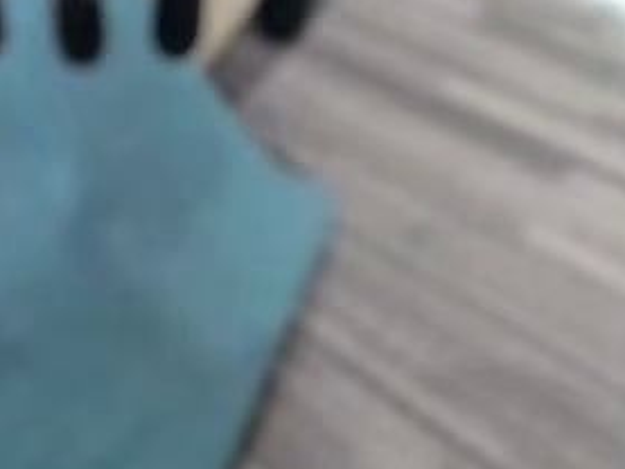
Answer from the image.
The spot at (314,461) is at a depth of 0.613 m.
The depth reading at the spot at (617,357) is 0.640 m.
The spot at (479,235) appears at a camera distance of 0.678 m.
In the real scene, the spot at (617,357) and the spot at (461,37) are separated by 0.326 m, point to point.
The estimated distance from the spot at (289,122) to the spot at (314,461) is 0.318 m.
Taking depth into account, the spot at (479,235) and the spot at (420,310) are 0.086 m apart.
